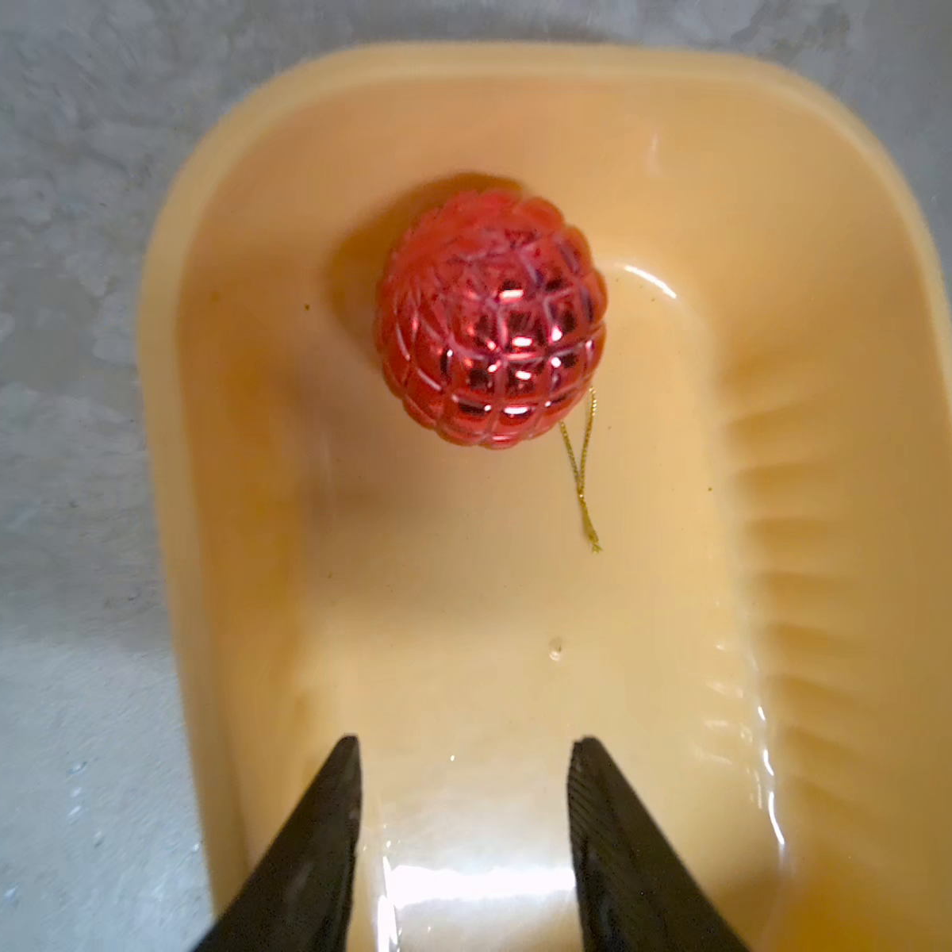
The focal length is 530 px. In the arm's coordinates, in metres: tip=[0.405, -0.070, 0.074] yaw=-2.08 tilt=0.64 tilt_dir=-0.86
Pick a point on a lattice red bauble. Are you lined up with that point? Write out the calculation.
Lattice red bauble: at (490, 292)
Going straight down, the gripper lands at: (417, 687)
Offset right in the image ≈ 0.008 m
Offset up in the image ≈ 0.089 m
Image right, in the arm's axes = (cos(yaw), sin(yaw)) = (cos(-2.08), sin(-2.08)) = (-0.487, -0.873)
Image up, in the arm's axes = (-sin(yaw), cos(yaw)) = (0.873, -0.487)
Move = offset right × image right + offset up × image up = 0.008 × (-0.487, -0.873) + 0.089 × (0.873, -0.487) = (0.074, -0.050) m
Target = tip + move = (0.405, -0.070) + (0.074, -0.050) = (0.479, -0.120) m
Length of the move = √(0.074² + (-0.050)²) = 0.089 m
Lined up (within 0.02 m)? 0.089 ≥ 0.02, so no
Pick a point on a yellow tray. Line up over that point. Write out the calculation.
Yellow tray: at (776, 642)
Going straight down, the gripper lands at: (417, 687)
Offset right in the image ≈ 0.119 m
Offset up in the image ≈ 0.006 m
Image right, in the arm's axes = (cos(yaw), sin(yaw)) = (cos(-2.08), sin(-2.08)) = (-0.487, -0.873)
Image up, in the arm's axes = (-sin(yaw), cos(yaw)) = (0.873, -0.487)
Move = offset right × image right + offset up × image up = 0.119 × (-0.487, -0.873) + 0.006 × (0.873, -0.487) = (-0.053, -0.107) m
Target = tip + move = (0.405, -0.070) + (-0.053, -0.107) = (0.352, -0.177) m
Length of the move = √((-0.053)² + (-0.107)²) = 0.119 m
Lined up to begin with (within 0.02 m)? 0.119 ≥ 0.02, so no
